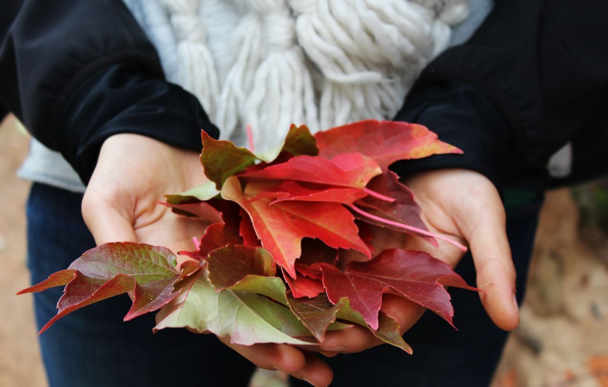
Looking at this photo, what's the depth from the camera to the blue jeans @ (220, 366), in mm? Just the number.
583
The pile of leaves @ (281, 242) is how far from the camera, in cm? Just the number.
43.7
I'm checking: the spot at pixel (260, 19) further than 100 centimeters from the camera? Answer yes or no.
no
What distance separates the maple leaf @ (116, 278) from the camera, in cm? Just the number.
39.6
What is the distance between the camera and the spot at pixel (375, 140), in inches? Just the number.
19.6
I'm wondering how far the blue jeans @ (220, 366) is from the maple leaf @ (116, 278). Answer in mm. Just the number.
210
